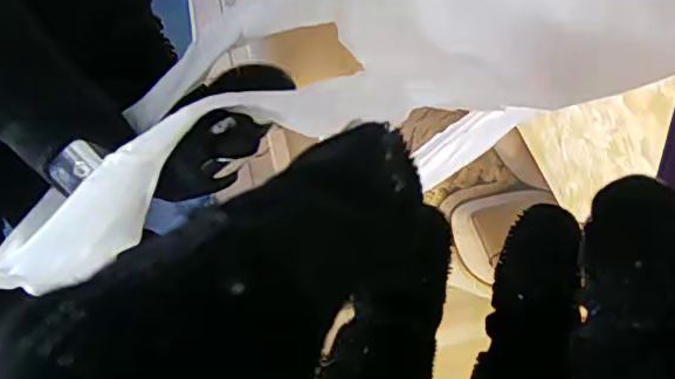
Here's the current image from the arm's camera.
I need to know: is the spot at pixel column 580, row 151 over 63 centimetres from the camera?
No
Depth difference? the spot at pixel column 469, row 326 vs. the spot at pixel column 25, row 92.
Around 38.4 centimetres
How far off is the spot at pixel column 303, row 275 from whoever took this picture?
Around 7.3 centimetres
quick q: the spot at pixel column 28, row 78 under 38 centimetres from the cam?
Yes
